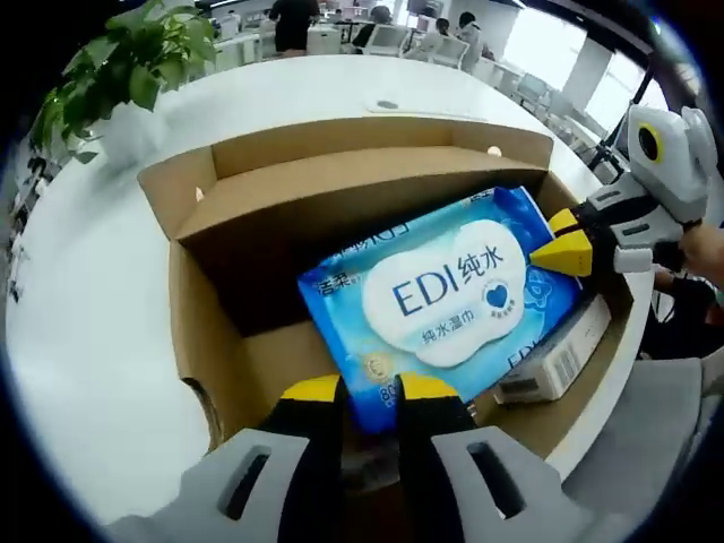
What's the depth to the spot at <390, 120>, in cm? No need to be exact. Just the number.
24
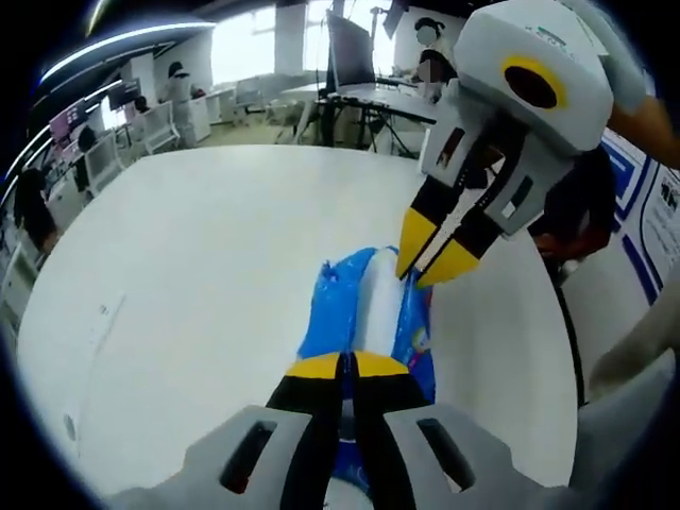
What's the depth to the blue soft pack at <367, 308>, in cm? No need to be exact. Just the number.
14
